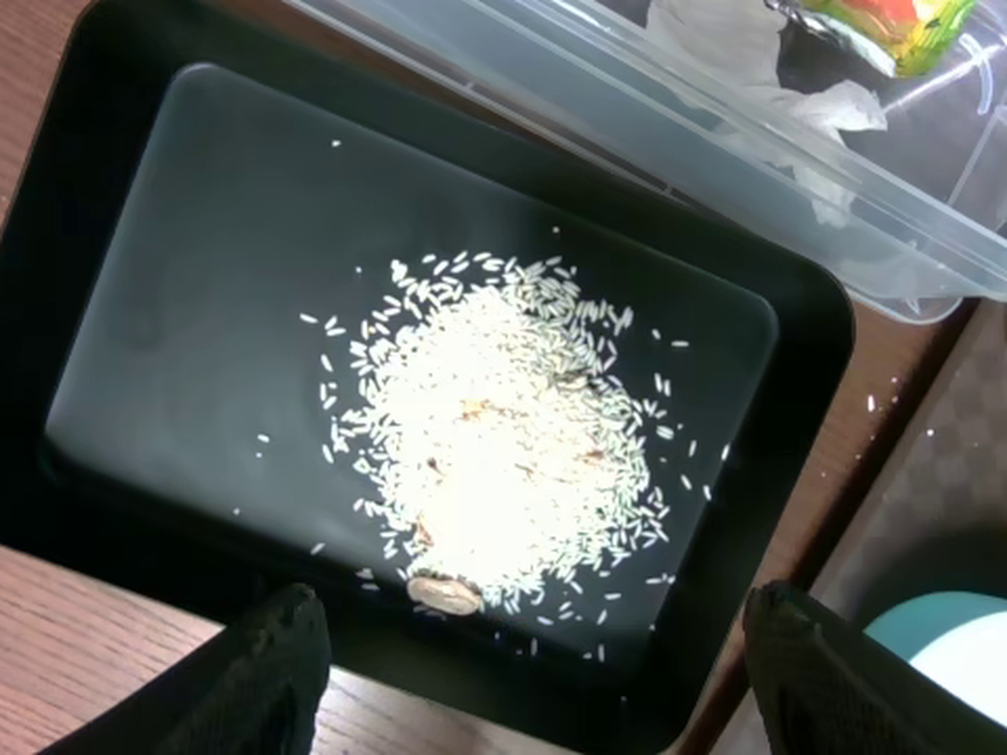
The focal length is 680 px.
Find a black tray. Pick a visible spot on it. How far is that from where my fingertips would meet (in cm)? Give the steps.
Where the fingertips would meet: at (525, 619), depth ≈ 9.5 cm
Black tray: at (99, 355), depth ≈ 25.5 cm
Ahead = object depth - fingertip depth = 25.5 - 9.5 = 16.0 cm
Right of the fingertips ≈ -16.2 cm
Down from the fingertips ≈ -4.2 cm
Total distance = sqrt(ahead^2 + right^2 + down^2) = sqrt(16.0^2 + (-16.2)^2 + (-4.2)^2) = 23.2 cm
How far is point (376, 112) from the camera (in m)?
0.246
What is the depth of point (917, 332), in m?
0.272
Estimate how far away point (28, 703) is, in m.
0.266
